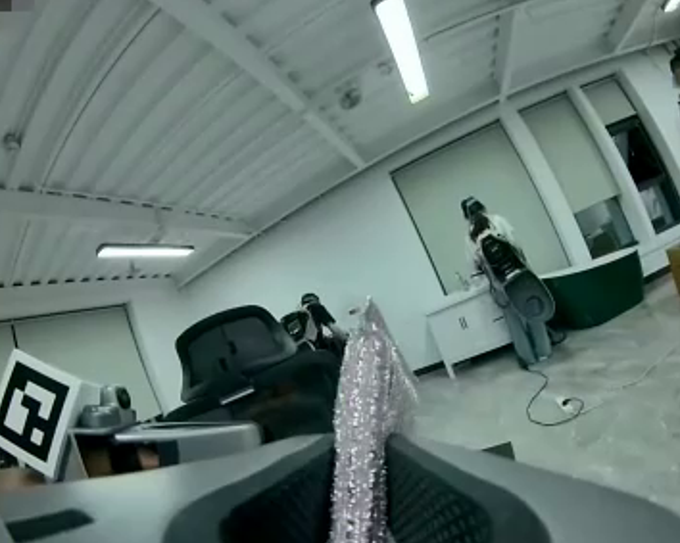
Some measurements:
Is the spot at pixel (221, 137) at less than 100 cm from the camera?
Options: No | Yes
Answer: No
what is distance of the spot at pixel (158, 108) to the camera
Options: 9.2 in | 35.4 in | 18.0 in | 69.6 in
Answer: 69.6 in
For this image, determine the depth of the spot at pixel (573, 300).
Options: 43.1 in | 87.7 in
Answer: 87.7 in
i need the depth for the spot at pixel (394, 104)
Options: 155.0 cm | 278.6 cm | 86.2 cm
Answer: 278.6 cm
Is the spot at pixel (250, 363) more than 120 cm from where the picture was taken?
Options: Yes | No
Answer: No
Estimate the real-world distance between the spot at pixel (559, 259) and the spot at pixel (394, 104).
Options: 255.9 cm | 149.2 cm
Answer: 255.9 cm
